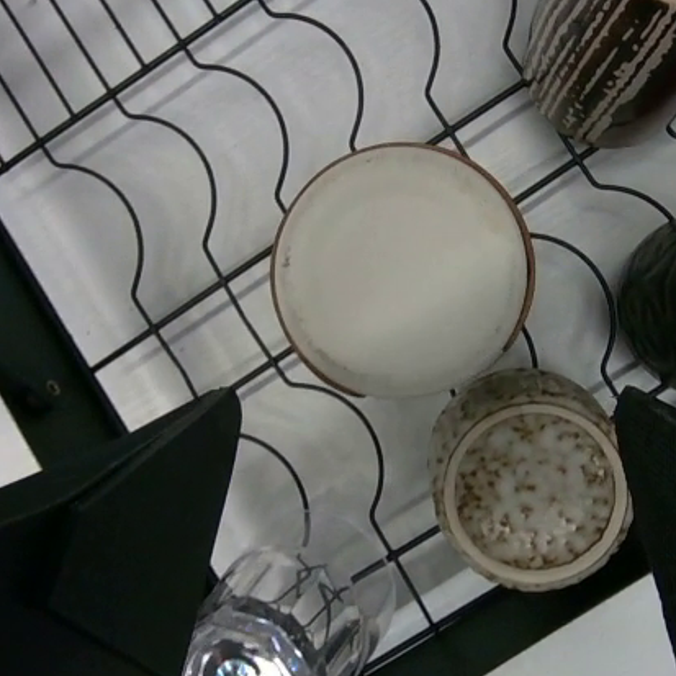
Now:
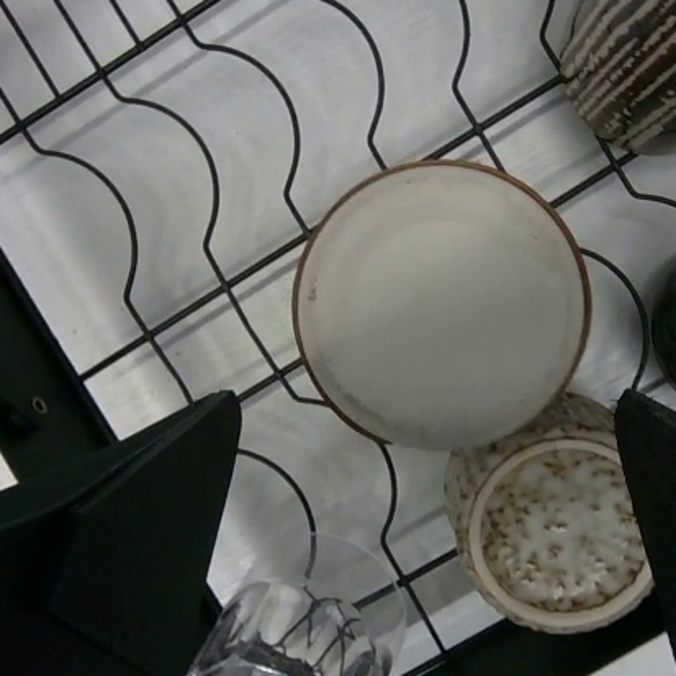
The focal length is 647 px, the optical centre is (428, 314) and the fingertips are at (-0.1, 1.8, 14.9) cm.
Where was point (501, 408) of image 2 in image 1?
[456, 357]
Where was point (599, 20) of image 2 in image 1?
[546, 23]
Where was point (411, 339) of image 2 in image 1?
[374, 298]
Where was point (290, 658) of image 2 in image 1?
[283, 613]
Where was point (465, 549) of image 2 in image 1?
[441, 510]
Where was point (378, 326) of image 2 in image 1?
[345, 287]
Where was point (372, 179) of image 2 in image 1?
[338, 161]
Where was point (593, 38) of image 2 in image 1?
[543, 40]
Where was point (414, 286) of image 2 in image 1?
[375, 251]
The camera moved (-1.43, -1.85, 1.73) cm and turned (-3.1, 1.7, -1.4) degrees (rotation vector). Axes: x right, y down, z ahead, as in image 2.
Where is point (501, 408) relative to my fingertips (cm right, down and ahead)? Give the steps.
Match in image 1: (456, 357)
Lens distortion: small
Corrected for the turn = (456, 357) rotated by (3.1, -1.7, 1.4) degrees = (436, 322)
Shift in y = 322 - 408 = -86 px
Pixels from centre = 322 - 314 = 8 px
Depth = (focal length · move down - pixels from centre · move ahead) / shift = (647 · (-1.85) - 8 · 1.73) / (-86) = (-1196.95 - 13.84) / (-86) = -1210.79 / (-86) = 14.1 cm
Right of the camera = (x - centre x) · depth / focal length = (501 - 428) · 14.1 / 647 = 1.6 cm
Down from the camera = (y - centre y) · depth / focal length = (408 - 314) · 14.1 / 647 = 2.0 cm
Offset = (right, down, depth) - fingertips = (1.6, 2.0, 14.1) - (-0.1, 1.8, 14.9) = (1.7, 0.2, -0.8) cm
Is that point where the fingertips would close? yes
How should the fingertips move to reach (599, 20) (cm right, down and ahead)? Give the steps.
Match in image 1: (546, 23)
Lens distortion: small
Corrected for the turn = (546, 23) rotated by (3.1, -1.7, 1.4) degrees = (537, -16)
Shift in x = 537 - 599 = -62 px
Pixels from centre = 537 - 428 = 109 px
Depth = (focal length · move right - pixels from centre · move ahead) / shift = (647 · (-1.43) - 109 · 1.73) / (-62) = (-925.21 - 188.57) / (-62) = -1113.78 / (-62) = 18.0 cm
Right of the camera = (x - centre x) · depth / focal length = (599 - 428) · 18.0 / 647 = 4.8 cm
Down from the camera = (y - centre y) · depth / focal length = (20 - 314) · 18.0 / 647 = -8.2 cm
Offset = (right, down, depth) - fingertips = (4.8, -8.2, 18.0) - (-0.1, 1.8, 14.9) = (4.9, -10.0, 3.1) cm
Is that point where the fingertips would close? no
